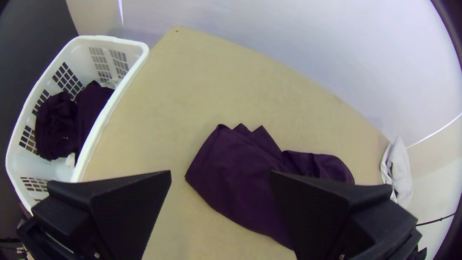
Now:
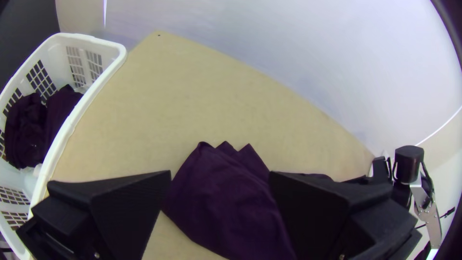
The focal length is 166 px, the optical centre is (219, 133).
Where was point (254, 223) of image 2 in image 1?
[265, 195]
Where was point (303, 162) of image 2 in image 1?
[313, 142]
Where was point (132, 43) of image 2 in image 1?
[152, 38]
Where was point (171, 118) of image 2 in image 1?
[193, 105]
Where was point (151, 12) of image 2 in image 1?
[167, 8]
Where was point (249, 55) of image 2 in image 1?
[263, 43]
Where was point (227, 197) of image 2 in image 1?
[241, 170]
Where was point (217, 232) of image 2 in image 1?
[232, 200]
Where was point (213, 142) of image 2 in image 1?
[230, 124]
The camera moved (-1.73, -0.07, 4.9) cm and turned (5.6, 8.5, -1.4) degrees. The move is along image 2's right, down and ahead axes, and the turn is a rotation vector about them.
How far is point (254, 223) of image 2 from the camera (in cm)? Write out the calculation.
Match in image 1: (265, 195)
Lens distortion: too large to triangulate
Depth ≈ 24.6 cm
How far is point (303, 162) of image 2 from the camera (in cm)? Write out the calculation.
Match in image 1: (313, 142)
Lens distortion: too large to triangulate
Depth ≈ 35.2 cm
